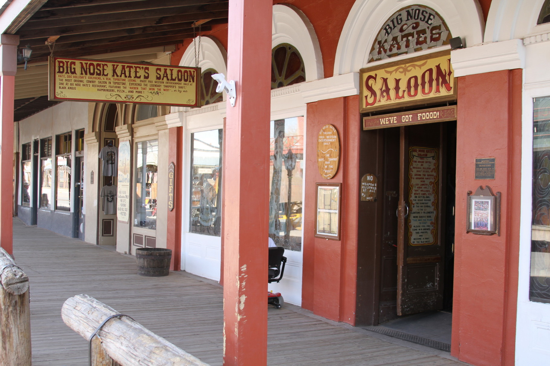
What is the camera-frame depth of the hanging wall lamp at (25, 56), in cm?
704.3
